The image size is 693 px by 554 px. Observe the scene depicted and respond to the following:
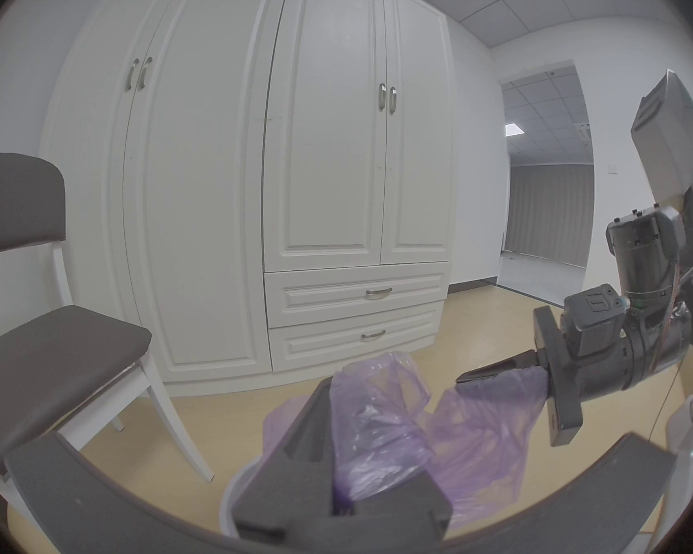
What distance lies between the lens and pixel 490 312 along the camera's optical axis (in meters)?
1.44

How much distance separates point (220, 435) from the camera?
476 mm

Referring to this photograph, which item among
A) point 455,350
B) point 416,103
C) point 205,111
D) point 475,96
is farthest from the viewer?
point 475,96

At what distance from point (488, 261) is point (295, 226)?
2.20 meters

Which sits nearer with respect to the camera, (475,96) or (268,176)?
(268,176)

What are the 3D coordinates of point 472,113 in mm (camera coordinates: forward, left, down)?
(1444, -1168, -1489)

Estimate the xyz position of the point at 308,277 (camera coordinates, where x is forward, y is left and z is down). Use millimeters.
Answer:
(648, 118, 0)

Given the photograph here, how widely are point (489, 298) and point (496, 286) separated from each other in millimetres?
573

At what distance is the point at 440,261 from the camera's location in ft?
2.90

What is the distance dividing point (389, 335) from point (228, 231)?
2.349 feet

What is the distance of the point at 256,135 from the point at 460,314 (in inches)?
61.50

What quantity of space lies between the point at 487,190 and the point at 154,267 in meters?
2.45

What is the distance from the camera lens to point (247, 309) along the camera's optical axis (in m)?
0.60

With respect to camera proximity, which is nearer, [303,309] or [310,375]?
[303,309]

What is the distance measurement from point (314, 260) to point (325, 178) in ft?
0.82

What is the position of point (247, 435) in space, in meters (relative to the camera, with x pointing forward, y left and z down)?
(0.499, 0.291, 0.474)

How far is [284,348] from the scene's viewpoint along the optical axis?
681 mm

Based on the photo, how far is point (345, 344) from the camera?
785 millimetres

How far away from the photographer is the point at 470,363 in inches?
34.08

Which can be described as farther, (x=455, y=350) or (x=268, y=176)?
(x=455, y=350)

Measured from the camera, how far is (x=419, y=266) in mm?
829

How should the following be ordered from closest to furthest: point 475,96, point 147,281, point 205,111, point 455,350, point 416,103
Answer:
1. point 205,111
2. point 147,281
3. point 416,103
4. point 455,350
5. point 475,96

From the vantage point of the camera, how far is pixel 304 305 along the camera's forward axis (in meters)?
0.67
